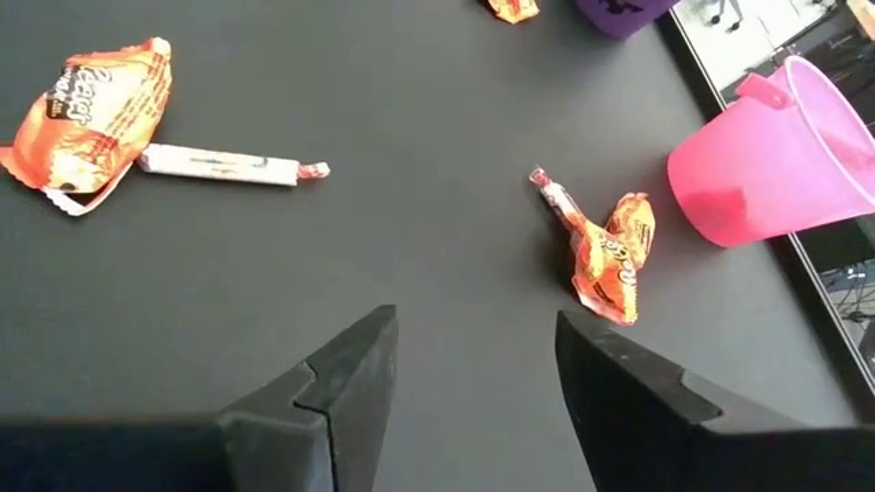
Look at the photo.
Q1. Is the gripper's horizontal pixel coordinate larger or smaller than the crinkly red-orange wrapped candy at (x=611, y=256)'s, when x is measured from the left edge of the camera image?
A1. Smaller.

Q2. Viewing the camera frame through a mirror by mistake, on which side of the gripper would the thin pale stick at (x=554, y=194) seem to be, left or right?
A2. Left.

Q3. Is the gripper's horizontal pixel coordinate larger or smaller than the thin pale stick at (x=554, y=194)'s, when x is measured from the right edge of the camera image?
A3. Larger.

